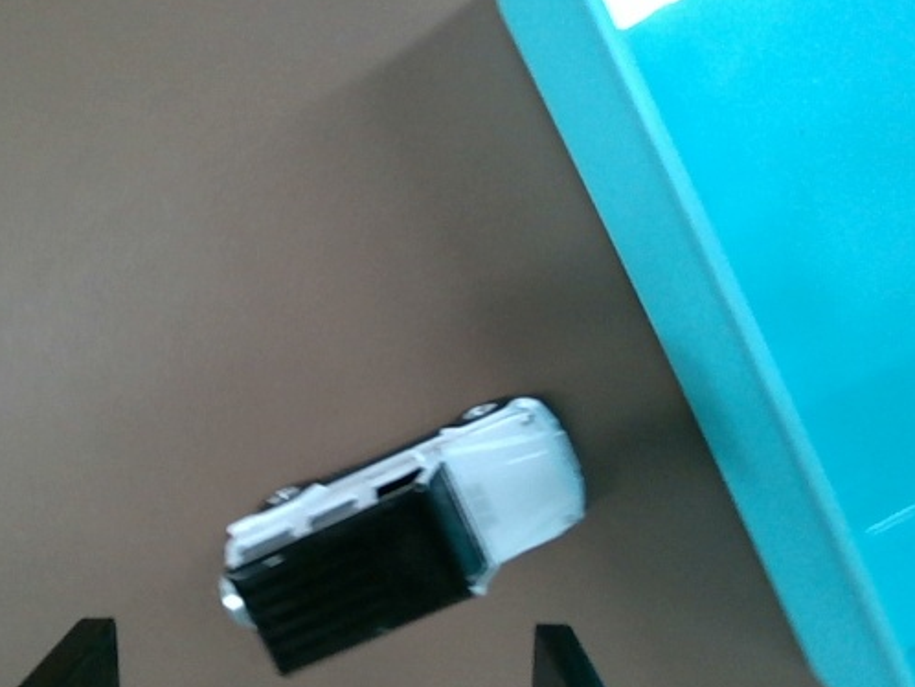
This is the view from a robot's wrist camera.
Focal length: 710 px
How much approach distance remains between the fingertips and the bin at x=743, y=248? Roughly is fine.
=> Roughly 10 cm ahead of the tips.
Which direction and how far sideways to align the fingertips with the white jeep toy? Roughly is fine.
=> Roughly 2 cm right for the white jeep toy.
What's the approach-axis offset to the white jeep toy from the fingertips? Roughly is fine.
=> I'd say 6 cm.
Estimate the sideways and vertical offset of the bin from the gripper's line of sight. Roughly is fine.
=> I'd say 14 cm right and 10 cm up.
